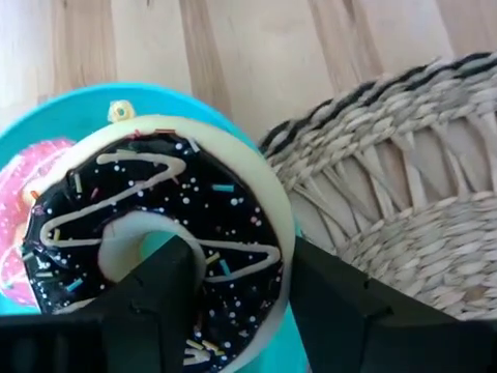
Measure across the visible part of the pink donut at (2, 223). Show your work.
Real span ≈ 7.0 cm
Opposite edges: (0, 291), (33, 145)
Span in pixels = sqrt((33 - 0)^2 + (291 - 145)^2) = 150 px
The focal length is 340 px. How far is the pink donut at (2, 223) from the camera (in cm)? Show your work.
Distance from the camera = focal length * real span / span in pixels = 340 * 7.0 / 150 = 15.9 cm
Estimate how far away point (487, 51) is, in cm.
15.6
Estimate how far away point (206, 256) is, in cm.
8.9
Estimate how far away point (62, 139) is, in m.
0.17
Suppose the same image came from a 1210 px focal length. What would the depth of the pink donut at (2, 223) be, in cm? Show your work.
Distance from the camera = focal length * real span / span in pixels = 1210 * 7.0 / 150 = 56.5 cm
